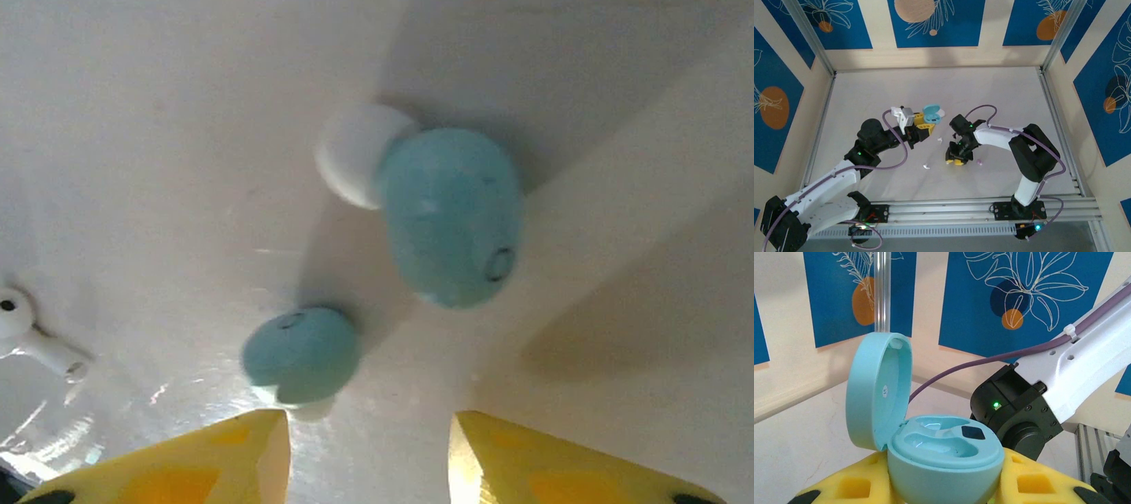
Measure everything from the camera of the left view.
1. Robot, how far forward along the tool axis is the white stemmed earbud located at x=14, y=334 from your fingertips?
1.7 inches.
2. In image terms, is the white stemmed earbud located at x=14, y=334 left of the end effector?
Yes.
